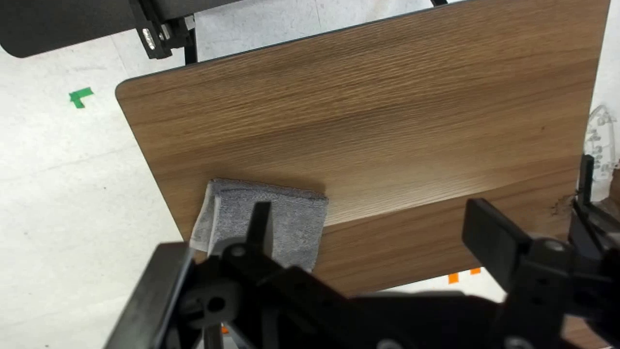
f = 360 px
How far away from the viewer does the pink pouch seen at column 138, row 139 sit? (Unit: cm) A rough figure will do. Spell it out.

Pink pouch not visible.

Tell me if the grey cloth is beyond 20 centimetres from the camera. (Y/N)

Y.

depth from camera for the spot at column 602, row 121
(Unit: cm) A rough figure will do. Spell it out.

One hundred eleven centimetres.

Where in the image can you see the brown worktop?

column 387, row 121

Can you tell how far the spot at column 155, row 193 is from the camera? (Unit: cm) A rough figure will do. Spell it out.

One hundred twenty centimetres.

